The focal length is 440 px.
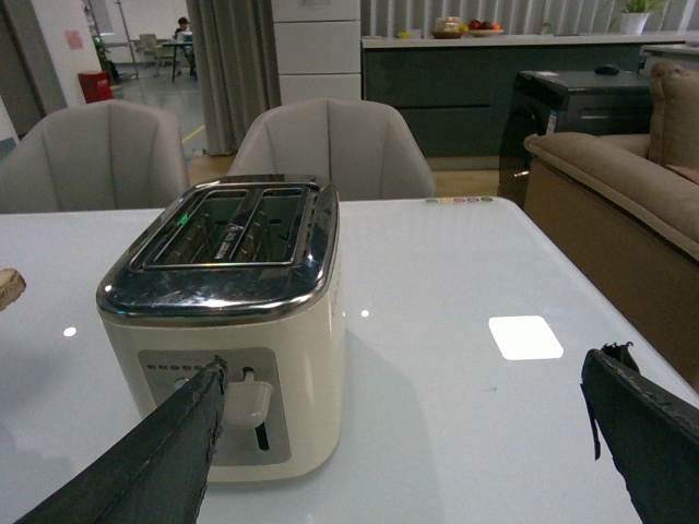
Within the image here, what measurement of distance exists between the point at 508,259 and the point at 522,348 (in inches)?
8.36

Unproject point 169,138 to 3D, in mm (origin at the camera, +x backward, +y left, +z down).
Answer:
(-1012, 422, -303)

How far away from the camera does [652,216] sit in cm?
106.0

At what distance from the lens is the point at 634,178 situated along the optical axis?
116.0 cm

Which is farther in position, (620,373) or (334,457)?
(334,457)

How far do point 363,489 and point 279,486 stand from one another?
0.226ft

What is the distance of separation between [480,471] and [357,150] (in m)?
0.819

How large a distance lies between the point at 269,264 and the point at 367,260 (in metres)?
0.401

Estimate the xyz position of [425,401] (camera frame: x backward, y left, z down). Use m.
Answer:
(-0.431, -0.074, 0.133)

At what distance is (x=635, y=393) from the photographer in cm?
8.2

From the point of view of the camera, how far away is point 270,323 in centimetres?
24.9

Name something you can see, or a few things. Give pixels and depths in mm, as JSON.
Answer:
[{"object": "brown sofa", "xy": [612, 186], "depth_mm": 1212}, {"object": "toaster", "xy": [230, 317], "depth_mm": 246}]

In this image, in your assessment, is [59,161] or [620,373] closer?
[620,373]

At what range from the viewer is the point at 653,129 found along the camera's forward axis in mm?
1517

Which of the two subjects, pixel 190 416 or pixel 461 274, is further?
pixel 461 274

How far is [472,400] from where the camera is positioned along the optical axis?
43.1cm

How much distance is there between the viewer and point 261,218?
402 mm

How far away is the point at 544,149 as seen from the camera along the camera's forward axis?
5.144 feet
